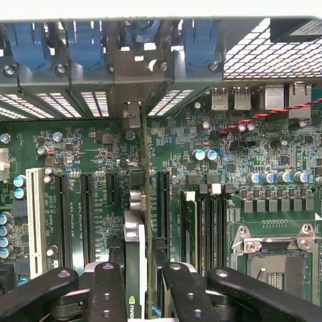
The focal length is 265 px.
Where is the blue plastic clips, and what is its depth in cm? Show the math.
Position in the image: (85, 44)
Opposite edges: (69, 45), (102, 45)
Apparent span = 102 - 69 = 33 px
Real span ≈ 1.1 cm
Distance = focal length * real span / apparent span = 265 * 1.1 / 33 = 8.8 cm
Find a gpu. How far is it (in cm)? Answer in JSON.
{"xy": [137, 221], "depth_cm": 15.6}
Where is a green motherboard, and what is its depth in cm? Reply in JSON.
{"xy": [232, 168], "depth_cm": 21.9}
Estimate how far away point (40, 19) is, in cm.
6.4
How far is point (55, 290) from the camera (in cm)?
8.9
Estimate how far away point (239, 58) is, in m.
0.140
